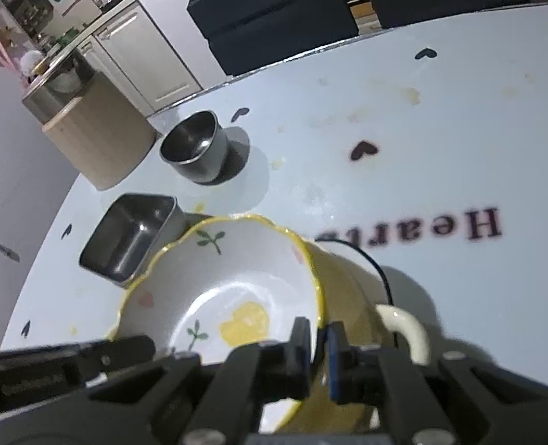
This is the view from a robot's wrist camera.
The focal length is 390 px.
* **pixel (254, 128) distance from viewpoint:** 46.6 centimetres
* **viewer distance to pixel (418, 205):** 28.1 centimetres
* **range pixel (113, 389) to pixel (254, 128):** 42.2 centimetres
* **range to pixel (270, 311):** 19.3 centimetres
* **front-most of pixel (113, 389), pixel (504, 141):** pixel (113, 389)
* **pixel (289, 191) vs pixel (358, 240) nearer:** pixel (358, 240)
